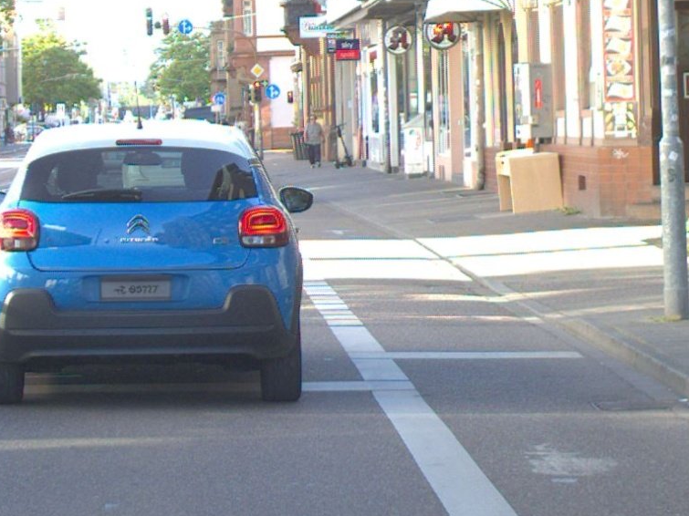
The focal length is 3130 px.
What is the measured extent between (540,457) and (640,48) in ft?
79.2

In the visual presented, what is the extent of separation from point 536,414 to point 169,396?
86.2 inches

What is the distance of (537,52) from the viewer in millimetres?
48499

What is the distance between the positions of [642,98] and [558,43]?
7618mm

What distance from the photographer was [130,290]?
51.0 ft

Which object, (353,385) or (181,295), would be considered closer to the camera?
(181,295)

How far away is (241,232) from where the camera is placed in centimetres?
1568

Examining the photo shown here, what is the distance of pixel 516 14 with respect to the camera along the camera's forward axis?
51159 mm

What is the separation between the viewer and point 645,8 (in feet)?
122

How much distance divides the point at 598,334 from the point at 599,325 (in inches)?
31.9

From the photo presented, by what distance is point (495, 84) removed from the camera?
2189 inches

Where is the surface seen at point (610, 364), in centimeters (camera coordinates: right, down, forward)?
(158, 63, 1867)

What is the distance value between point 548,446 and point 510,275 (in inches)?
568

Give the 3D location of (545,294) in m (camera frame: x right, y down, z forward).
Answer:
(1.64, 0.29, 25.65)

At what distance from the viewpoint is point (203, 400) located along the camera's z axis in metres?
16.5

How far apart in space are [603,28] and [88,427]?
2562cm

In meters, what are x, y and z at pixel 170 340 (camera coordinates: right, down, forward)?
(-0.87, 0.41, 15.59)

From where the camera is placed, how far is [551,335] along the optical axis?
69.2 ft

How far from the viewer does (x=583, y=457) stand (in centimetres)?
1365
